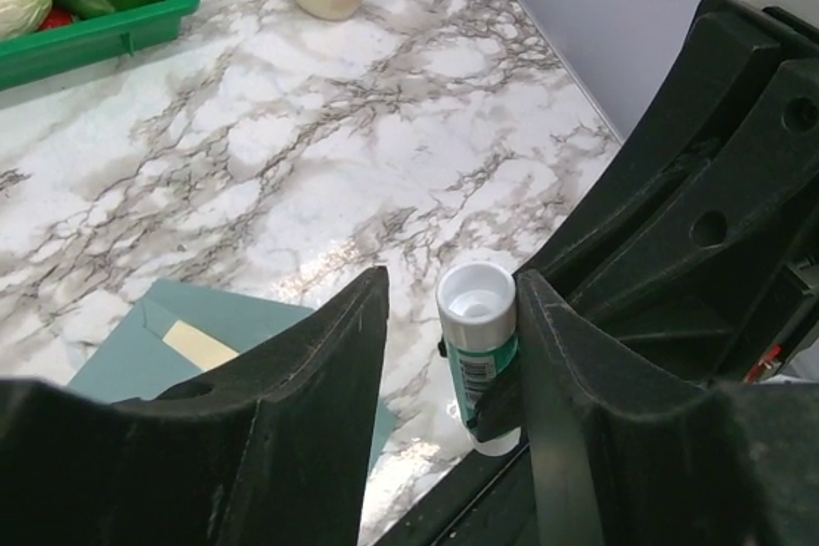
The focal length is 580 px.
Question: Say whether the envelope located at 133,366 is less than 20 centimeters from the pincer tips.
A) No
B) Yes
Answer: A)

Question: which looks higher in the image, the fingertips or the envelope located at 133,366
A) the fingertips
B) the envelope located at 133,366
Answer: A)

